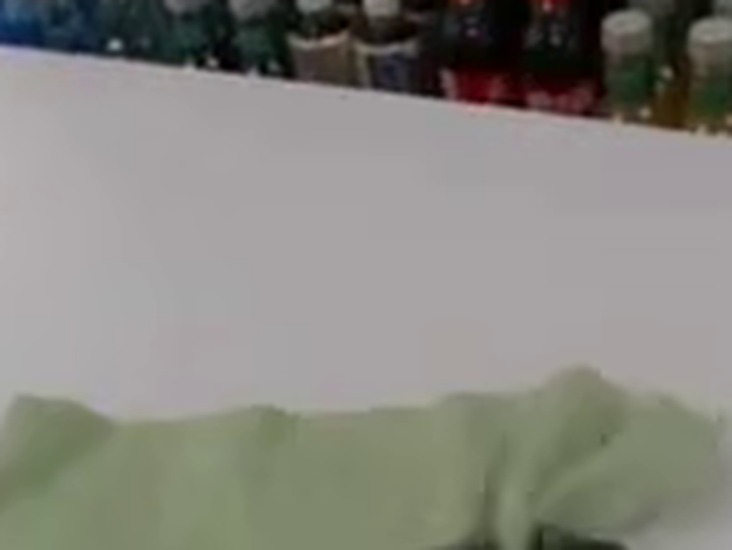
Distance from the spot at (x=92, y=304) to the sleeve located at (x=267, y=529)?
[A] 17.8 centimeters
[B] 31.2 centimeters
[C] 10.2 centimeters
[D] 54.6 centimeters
C
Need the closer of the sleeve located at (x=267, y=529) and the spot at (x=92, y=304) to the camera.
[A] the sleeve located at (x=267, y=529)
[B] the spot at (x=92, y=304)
A
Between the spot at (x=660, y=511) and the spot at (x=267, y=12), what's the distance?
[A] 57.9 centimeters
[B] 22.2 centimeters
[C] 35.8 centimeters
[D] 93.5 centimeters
D
